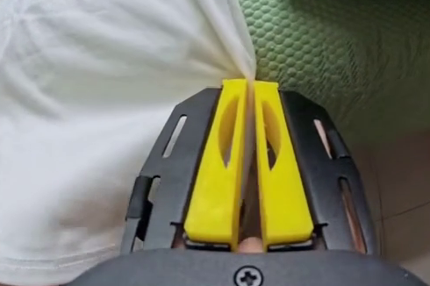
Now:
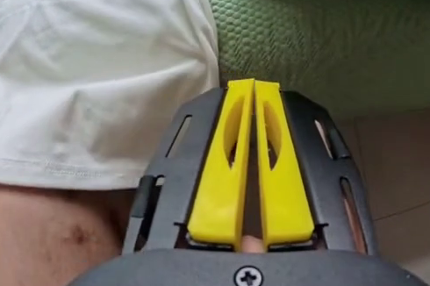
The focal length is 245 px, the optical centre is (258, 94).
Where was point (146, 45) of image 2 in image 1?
[162, 76]
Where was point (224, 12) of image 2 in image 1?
[263, 35]
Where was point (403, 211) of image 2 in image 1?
[412, 209]
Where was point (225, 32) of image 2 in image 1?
[265, 61]
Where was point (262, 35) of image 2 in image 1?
[311, 65]
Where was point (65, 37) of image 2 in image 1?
[56, 64]
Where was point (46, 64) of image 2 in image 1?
[37, 97]
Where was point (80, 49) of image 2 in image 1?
[77, 81]
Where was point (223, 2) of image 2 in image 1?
[260, 21]
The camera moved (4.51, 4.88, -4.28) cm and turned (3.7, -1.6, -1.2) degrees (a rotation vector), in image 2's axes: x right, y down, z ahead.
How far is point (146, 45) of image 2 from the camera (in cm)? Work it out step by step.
Match in image 1: (162, 76)
Lens distortion: too large to triangulate
Depth by eye: about 23.9 cm
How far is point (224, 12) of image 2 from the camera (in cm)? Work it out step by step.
Match in image 1: (263, 35)
Lens distortion: small
With the camera's turn undone = (263, 35) rotated by (-3.7, 1.6, 1.2) degrees = (271, 52)
Disparity in x = 271 - 224 = 47 px
Pixels from centre = 271 - 258 = 13 px
Depth = (focal length * move right - pixels from centre * move ahead) / disparity = (245 * 4.51 - 13 * (-4.28)) / 47 = (1104.95 - (-55.64)) / 47 = 1160.59 / 47 = 24.7 cm
